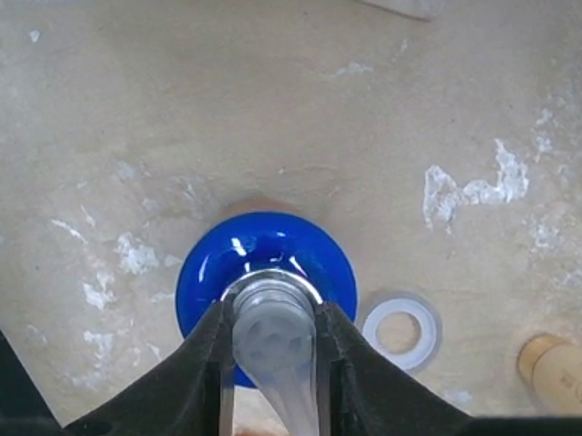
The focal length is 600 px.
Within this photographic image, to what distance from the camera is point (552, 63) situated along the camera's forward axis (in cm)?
31.6

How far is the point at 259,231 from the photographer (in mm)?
172

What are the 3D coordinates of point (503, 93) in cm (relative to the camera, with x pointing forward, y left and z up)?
(31.7, -11.1, 6.5)

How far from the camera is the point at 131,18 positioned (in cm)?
30.8

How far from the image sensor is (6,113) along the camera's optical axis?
1.023ft

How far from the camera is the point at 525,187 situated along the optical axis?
32.2cm

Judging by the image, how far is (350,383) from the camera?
0.300 ft

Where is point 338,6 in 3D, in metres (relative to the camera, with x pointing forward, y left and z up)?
(0.311, -0.024, 0.108)

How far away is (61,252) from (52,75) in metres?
0.093

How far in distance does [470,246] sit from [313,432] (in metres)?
0.201

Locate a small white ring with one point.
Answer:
[401,328]

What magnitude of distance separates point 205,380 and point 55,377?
268 mm

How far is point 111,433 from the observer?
0.070 meters

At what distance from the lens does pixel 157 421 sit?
0.076 meters

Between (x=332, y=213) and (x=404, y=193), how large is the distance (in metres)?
0.040
